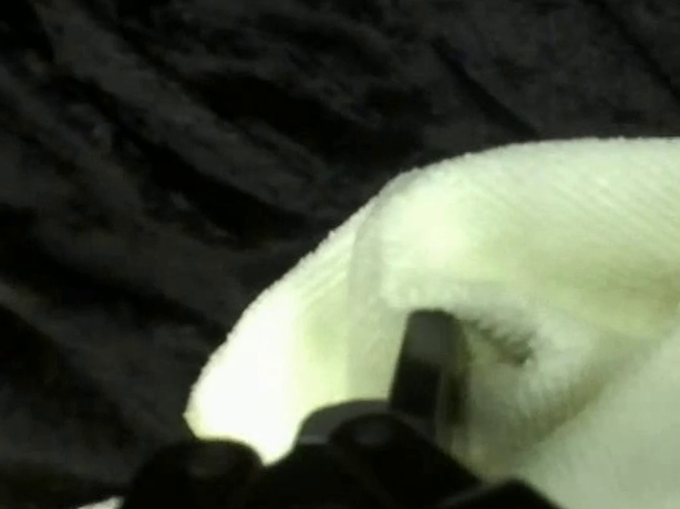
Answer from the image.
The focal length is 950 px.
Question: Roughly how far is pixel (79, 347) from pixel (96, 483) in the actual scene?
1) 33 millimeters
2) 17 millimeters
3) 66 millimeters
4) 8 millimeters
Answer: 1)

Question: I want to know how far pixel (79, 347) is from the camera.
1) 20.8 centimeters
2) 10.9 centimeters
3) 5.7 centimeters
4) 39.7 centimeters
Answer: 1)

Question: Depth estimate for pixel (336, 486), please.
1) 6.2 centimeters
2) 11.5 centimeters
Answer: 2)

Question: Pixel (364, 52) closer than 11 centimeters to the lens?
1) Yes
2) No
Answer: 2)

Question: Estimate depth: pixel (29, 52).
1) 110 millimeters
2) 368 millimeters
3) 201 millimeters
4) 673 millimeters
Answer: 3)

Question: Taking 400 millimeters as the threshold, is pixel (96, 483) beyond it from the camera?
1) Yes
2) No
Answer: 2)

